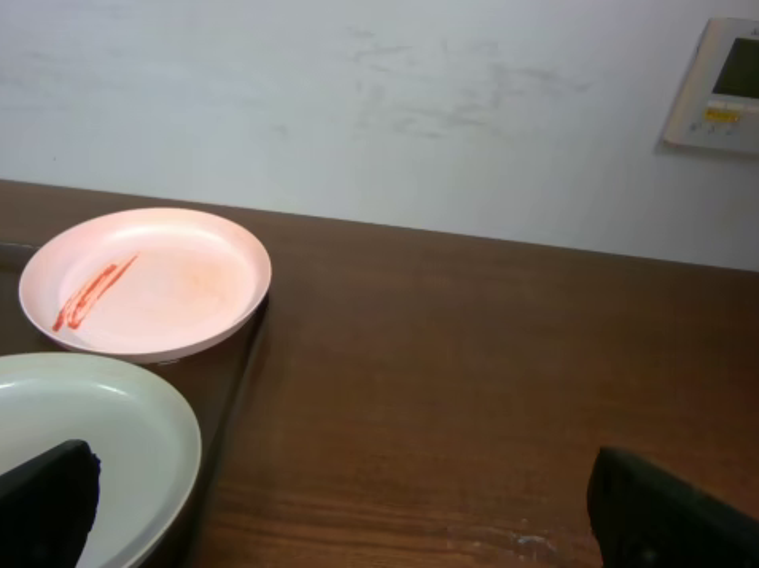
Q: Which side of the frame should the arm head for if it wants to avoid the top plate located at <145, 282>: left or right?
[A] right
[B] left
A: A
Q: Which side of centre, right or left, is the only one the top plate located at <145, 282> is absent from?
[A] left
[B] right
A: B
